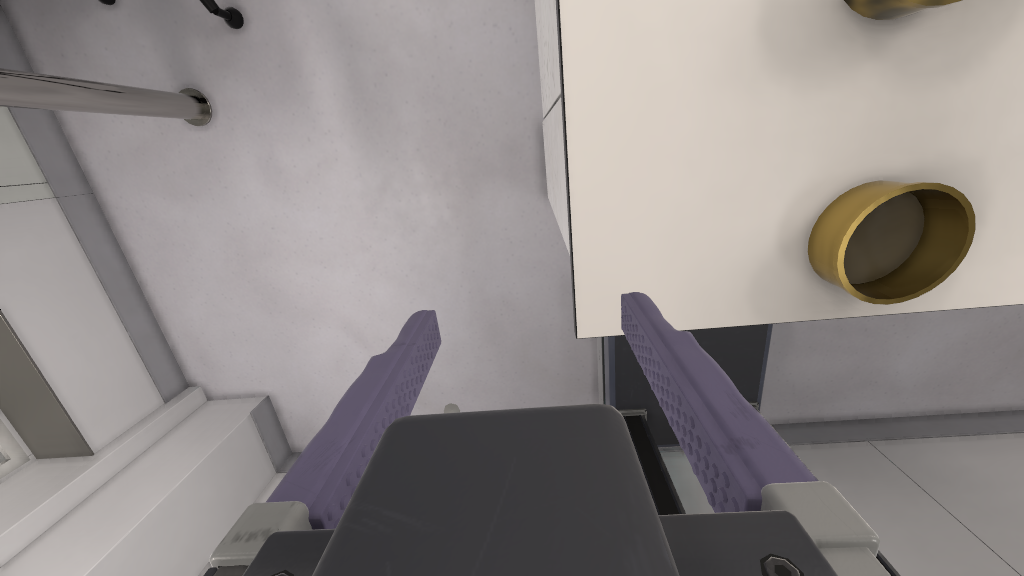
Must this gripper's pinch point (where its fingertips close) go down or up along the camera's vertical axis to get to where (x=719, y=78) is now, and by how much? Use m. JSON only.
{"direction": "up", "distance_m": 0.188}

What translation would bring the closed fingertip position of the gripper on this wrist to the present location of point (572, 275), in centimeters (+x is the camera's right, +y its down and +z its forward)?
(5.4, -2.6, 21.6)

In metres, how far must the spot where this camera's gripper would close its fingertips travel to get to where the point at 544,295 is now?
1.218

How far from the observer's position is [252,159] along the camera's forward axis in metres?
1.246

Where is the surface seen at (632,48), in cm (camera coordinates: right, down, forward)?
(9.9, -19.6, 30.8)

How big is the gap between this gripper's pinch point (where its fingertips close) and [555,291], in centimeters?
121.5

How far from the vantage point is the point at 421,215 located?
1292 mm

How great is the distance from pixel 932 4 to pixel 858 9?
0.142ft

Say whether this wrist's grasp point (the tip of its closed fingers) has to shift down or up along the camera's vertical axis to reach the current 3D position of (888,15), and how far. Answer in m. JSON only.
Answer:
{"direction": "up", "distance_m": 0.220}

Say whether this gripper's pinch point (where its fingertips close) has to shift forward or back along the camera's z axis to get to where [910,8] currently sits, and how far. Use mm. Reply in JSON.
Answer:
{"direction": "forward", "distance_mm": 102}

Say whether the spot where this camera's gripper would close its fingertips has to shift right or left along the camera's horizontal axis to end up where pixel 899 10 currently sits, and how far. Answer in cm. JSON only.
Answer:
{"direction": "right", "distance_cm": 27.6}

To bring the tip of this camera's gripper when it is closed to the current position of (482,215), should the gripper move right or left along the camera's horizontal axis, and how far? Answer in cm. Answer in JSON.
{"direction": "left", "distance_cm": 10.8}

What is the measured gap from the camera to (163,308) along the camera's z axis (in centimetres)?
146.1

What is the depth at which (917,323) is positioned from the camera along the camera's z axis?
1365mm

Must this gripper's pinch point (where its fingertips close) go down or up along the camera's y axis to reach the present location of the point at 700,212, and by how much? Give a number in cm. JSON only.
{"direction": "up", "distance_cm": 8.4}

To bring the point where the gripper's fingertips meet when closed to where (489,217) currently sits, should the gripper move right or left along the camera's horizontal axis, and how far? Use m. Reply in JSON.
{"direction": "left", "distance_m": 0.084}

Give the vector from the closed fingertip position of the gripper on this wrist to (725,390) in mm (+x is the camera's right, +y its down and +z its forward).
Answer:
(47, 12, -72)

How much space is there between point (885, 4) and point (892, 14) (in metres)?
0.017

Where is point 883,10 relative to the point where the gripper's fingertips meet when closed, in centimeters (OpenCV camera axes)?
(26.9, -22.0, 11.2)
